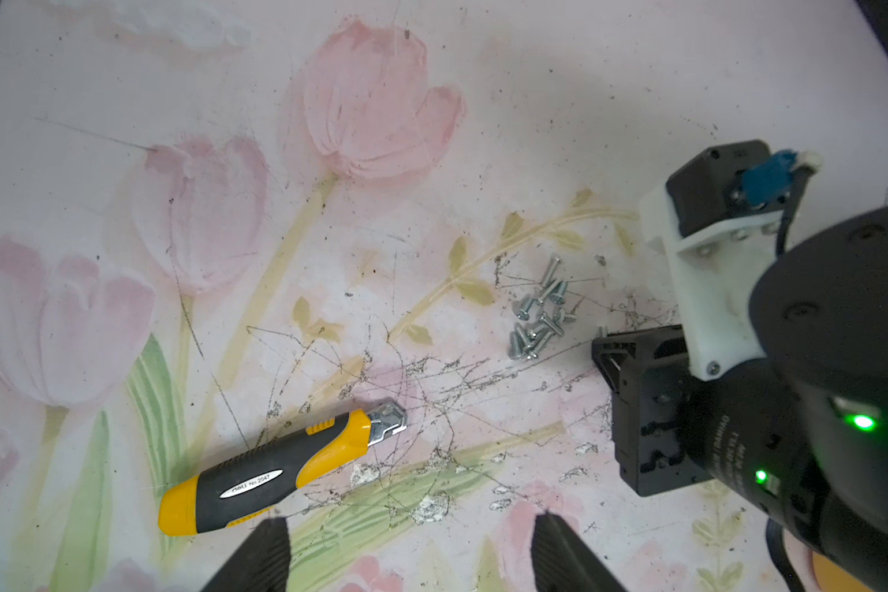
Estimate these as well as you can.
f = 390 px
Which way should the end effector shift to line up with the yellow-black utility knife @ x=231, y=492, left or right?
Left.

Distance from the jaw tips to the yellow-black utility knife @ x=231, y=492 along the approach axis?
10.4 cm.

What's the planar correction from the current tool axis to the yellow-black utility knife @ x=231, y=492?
Left 10.9 cm / down 10.5 cm.

